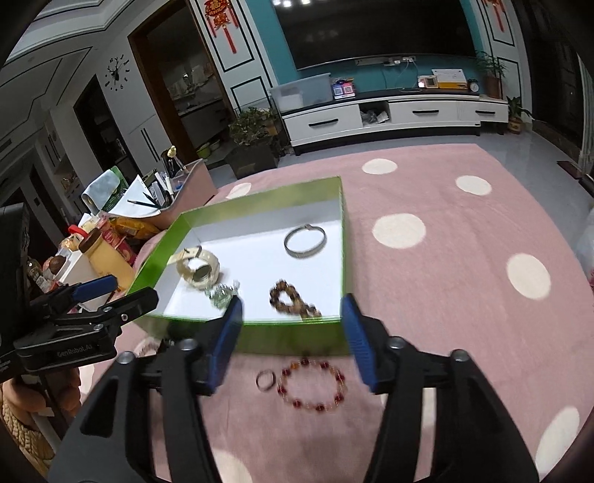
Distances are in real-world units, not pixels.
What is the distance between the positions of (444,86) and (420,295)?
2129mm

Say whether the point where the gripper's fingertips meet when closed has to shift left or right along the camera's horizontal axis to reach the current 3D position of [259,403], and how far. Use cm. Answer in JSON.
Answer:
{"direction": "left", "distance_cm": 3.3}

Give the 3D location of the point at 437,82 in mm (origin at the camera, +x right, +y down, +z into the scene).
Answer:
(1231, -1367, 1310)

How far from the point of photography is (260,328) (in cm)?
16.1

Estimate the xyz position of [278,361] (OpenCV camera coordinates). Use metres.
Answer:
(-0.015, 0.118, 0.203)

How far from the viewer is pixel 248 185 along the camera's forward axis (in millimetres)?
536

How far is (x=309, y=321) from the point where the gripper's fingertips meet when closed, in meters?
0.025

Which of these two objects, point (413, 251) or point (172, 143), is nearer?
point (413, 251)

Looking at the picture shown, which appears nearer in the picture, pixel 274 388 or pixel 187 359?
pixel 187 359

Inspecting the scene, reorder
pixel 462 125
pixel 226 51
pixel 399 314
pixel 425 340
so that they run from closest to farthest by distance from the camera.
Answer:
pixel 425 340
pixel 399 314
pixel 462 125
pixel 226 51

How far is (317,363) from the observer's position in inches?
7.42

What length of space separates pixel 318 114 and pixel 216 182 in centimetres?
111.4

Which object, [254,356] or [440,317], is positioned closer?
[440,317]

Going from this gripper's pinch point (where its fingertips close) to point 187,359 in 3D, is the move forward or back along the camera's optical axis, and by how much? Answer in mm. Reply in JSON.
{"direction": "back", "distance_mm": 62}

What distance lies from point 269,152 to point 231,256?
5.002ft

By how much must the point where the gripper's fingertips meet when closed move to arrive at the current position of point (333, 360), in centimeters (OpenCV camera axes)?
(3.5, 7.3, 5.9)

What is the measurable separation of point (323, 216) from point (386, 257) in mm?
114

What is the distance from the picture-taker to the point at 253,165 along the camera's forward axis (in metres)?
1.783

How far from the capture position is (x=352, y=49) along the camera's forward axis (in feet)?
4.361

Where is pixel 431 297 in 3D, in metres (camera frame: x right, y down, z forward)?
(0.141, 0.057, 0.199)

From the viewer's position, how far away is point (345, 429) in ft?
0.444

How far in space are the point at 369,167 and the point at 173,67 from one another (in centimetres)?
446.2

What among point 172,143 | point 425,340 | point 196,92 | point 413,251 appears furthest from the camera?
point 196,92

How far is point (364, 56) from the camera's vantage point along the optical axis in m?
1.350

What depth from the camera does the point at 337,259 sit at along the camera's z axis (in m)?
0.279

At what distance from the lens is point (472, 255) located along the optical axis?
0.212 meters
